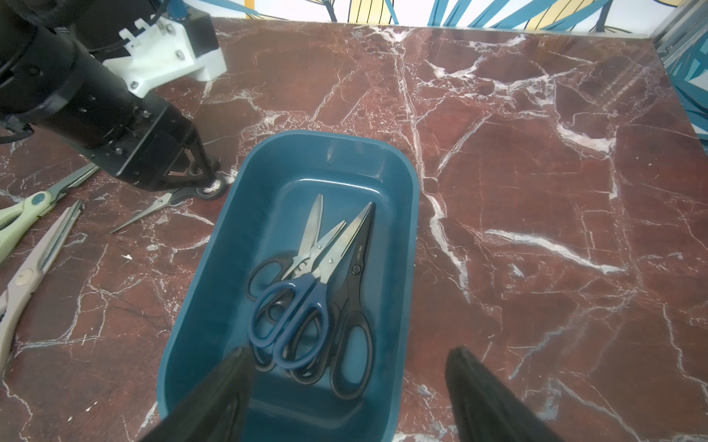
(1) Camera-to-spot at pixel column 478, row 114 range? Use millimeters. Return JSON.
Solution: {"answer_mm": 329}
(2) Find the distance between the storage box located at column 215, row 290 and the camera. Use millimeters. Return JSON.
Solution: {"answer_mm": 212}
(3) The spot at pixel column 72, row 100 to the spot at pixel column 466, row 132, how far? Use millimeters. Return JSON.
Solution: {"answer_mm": 366}
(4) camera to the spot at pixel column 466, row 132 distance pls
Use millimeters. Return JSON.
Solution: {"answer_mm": 319}
